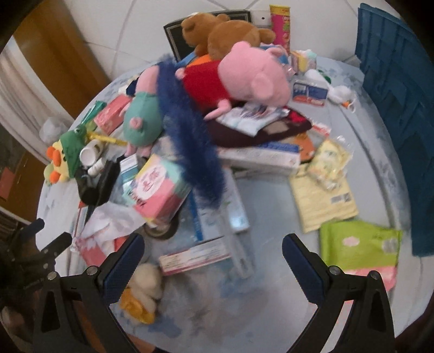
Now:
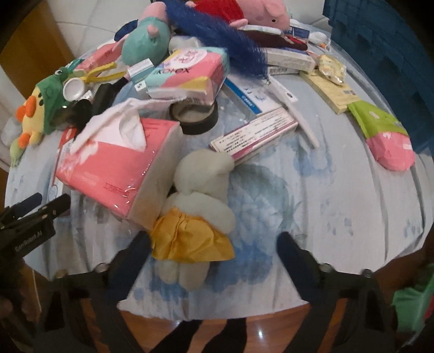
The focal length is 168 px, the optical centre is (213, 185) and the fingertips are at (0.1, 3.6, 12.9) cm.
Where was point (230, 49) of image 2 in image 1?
[188, 170]
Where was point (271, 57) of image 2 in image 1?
[242, 163]
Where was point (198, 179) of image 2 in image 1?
[141, 285]
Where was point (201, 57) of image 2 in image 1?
[157, 186]
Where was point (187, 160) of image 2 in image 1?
[139, 270]
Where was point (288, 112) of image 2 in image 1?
[226, 243]
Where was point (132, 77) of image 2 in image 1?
[122, 174]
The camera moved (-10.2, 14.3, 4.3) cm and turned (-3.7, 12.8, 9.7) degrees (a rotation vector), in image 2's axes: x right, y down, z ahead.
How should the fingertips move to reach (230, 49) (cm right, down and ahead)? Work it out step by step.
In image 1: (188, 170)
Lens distortion: too large to triangulate
Estimated depth ≈ 15.8 cm
Right of the camera ≈ 2.1 cm
Down from the camera ≈ -17.2 cm
Offset = (right, down, depth) - fingertips = (2.1, -17.2, 15.8) - (0.1, 3.6, 12.9) = (2.0, -20.8, 2.9) cm
Would closing now pinch that exact spot? no
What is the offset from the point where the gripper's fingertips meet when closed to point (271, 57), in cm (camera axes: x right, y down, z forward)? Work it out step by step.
In image 1: (242, 163)
Lens distortion: too large to triangulate
Estimated depth ≈ 18.3 cm
Right of the camera ≈ 8.6 cm
Down from the camera ≈ -19.1 cm
Offset = (right, down, depth) - fingertips = (8.6, -19.1, 18.3) - (0.1, 3.6, 12.9) = (8.5, -22.7, 5.4) cm
Would closing now pinch that exact spot? no
